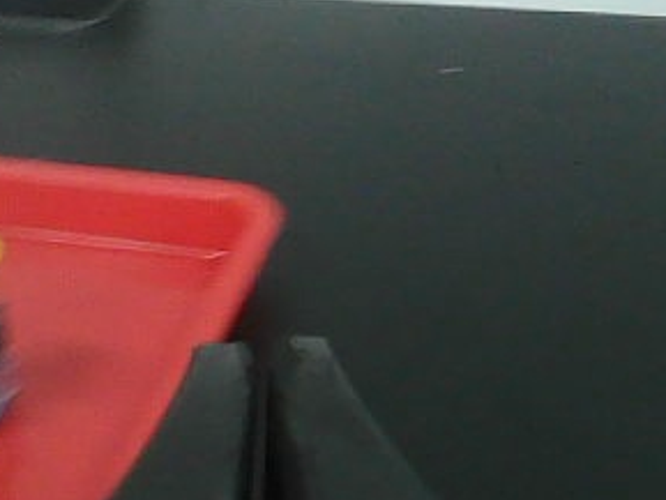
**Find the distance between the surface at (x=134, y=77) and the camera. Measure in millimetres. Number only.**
760

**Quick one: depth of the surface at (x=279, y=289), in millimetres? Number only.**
546

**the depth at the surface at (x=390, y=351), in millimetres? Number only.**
507

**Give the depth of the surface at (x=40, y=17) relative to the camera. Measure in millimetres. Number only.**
851

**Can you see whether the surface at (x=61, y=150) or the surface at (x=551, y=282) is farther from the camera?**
surface at (x=61, y=150)

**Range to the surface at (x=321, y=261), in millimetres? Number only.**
567

